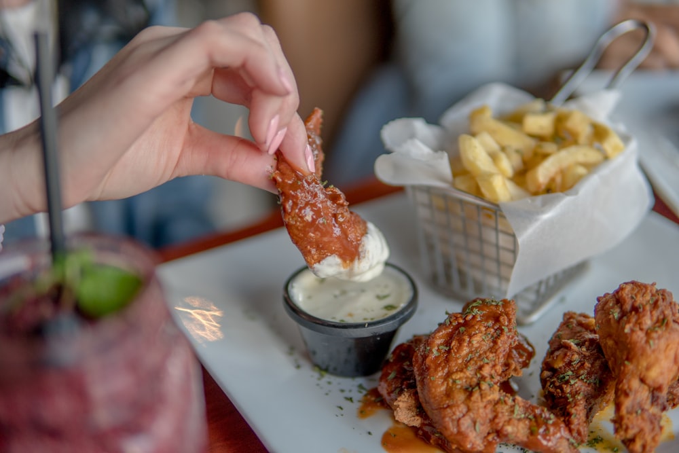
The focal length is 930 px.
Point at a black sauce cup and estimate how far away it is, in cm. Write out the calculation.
Position in the image: (348, 336)
Endpoints: (302, 335), (409, 318)
Apparent span = √((409 − 302)² + (335 − 318)²) = 108 px
Real span ≈ 5.5 cm
Depth = focal length × real span / apparent span = 930 × 5.5 / 108 = 47.4 cm
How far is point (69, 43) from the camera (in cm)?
69.2
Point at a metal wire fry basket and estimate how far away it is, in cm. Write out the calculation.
Position in the image: (483, 227)
Endpoints: (447, 293), (634, 20)
Apparent span = √((634 − 447)² + (293 − 20)²) = 331 px
Real span ≈ 19.0 cm
Depth = focal length × real span / apparent span = 930 × 19.0 / 331 = 53.4 cm
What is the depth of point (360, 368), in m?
0.480
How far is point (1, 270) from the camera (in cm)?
32.3
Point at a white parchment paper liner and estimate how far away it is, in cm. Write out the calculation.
Position in the image: (534, 216)
Endpoints: (383, 130), (637, 224)
Apparent span = √((637 − 383)² + (224 − 130)²) = 271 px
Real span ≈ 15.2 cm
Depth = focal length × real span / apparent span = 930 × 15.2 / 271 = 52.2 cm
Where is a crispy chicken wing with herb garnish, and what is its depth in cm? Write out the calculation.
Position in the image: (326, 219)
Endpoints: (280, 152), (360, 278)
Apparent span = √((360 − 280)² + (278 − 152)²) = 149 px
Real span ≈ 7.4 cm
Depth = focal length × real span / apparent span = 930 × 7.4 / 149 = 46.2 cm
